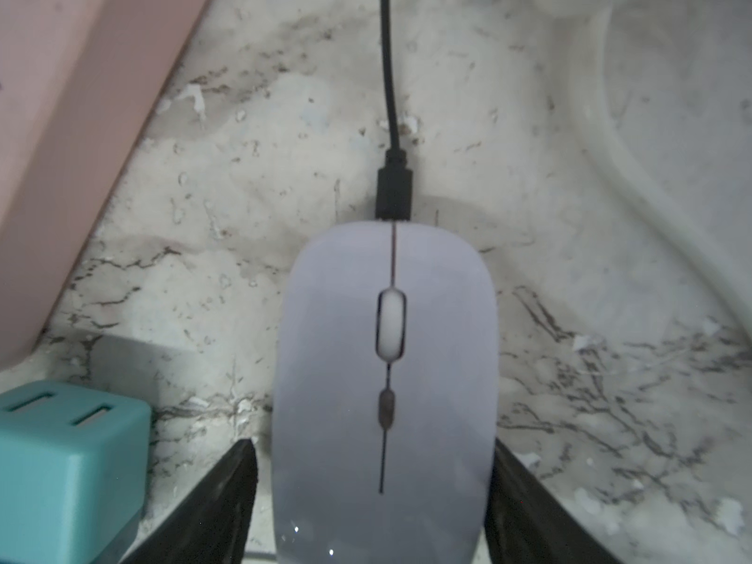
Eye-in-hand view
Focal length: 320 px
Find the gripper-frame vertical offset from the pointing axis to the wireless mouse seen at <385, 390>. I need it in millimetres. Answer in a sentence. The up/down offset of the wireless mouse seen at <385, 390> from the tool axis, in the gripper's own frame, is 31mm up.
For alignment with the wireless mouse seen at <385, 390>, what lateral step should the arm take? I need it in millimetres. Answer in a sentence. With respect to the gripper tips, the lateral displacement of the wireless mouse seen at <385, 390> is 6mm to the right.
